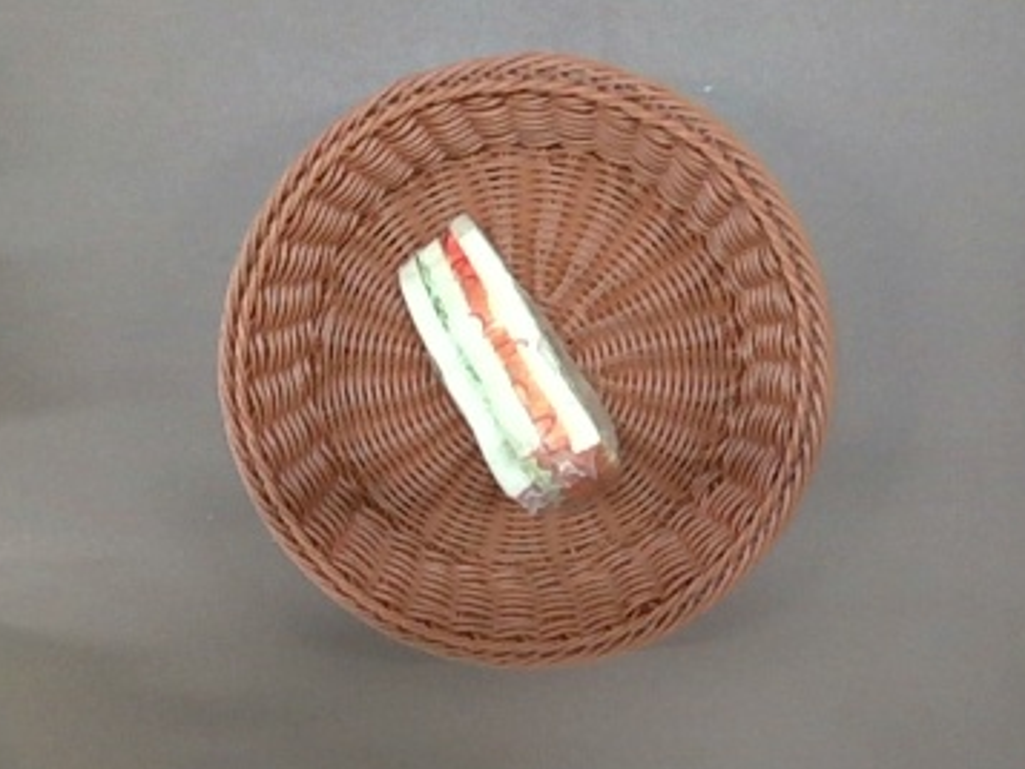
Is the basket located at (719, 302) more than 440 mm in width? no
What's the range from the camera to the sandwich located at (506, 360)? approximately 490 mm
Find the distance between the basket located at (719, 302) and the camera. approximately 564 mm
